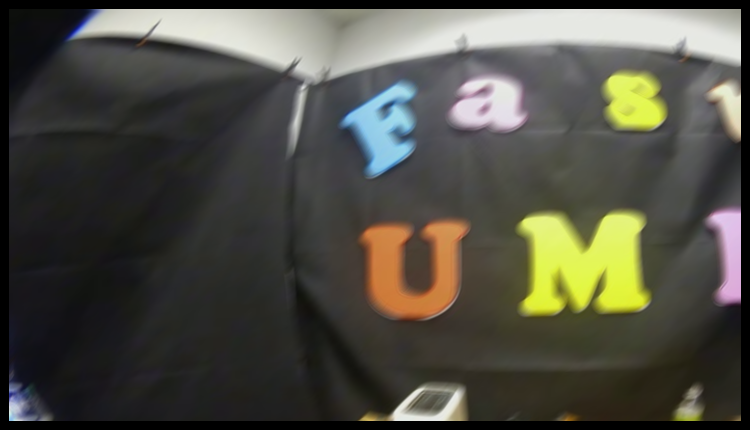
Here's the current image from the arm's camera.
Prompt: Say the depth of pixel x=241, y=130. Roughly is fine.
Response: That's 102 cm.

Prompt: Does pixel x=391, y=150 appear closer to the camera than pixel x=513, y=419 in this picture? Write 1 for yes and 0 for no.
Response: 0

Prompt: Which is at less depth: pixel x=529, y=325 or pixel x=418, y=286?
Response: It's pixel x=529, y=325.

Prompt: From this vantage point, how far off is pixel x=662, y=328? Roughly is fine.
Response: About 54 cm.

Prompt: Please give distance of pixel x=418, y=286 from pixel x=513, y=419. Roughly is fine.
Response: Somewhere around 49 cm.

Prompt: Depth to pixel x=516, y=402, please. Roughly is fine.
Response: Approximately 67 cm.

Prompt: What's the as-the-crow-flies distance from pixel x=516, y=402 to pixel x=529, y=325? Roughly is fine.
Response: Somewhere around 25 cm.

